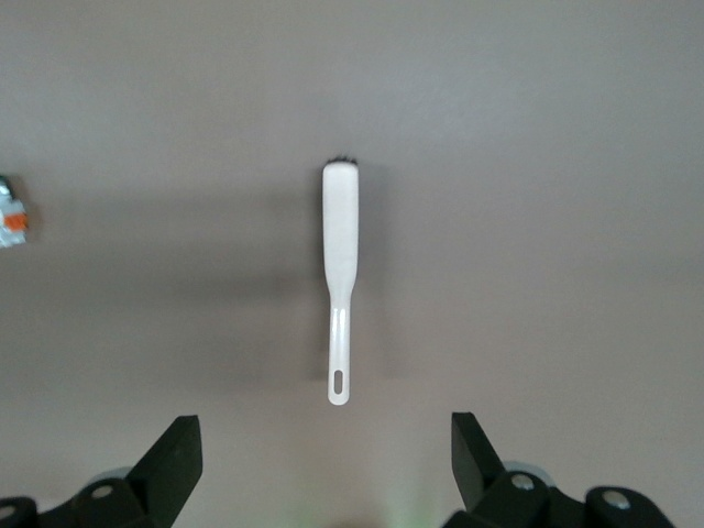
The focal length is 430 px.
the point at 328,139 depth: 0.491 metres
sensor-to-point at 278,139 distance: 0.491 metres
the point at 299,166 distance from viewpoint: 0.501 metres
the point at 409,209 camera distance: 0.516 metres
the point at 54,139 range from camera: 0.489 metres
